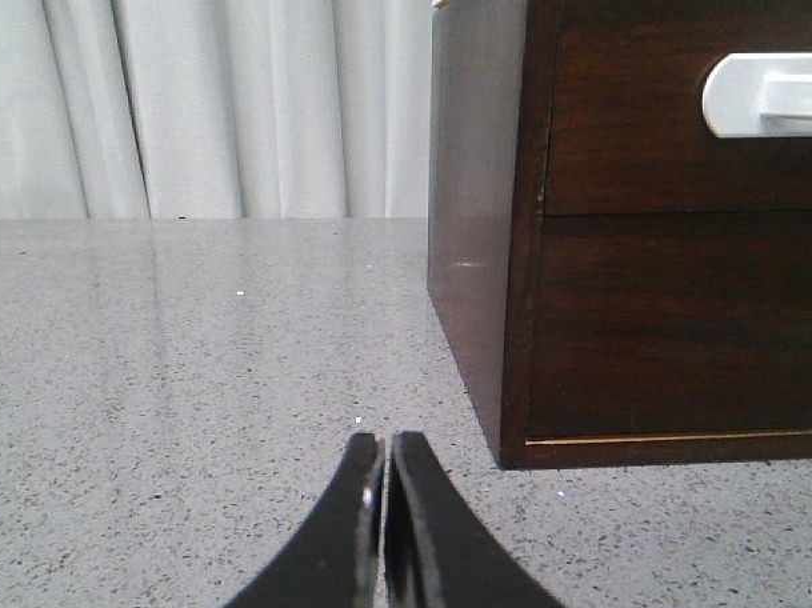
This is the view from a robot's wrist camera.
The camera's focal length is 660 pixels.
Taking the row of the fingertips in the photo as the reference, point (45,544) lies below it.
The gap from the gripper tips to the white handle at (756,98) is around 210 millimeters.
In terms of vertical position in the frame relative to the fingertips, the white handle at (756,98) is further up.
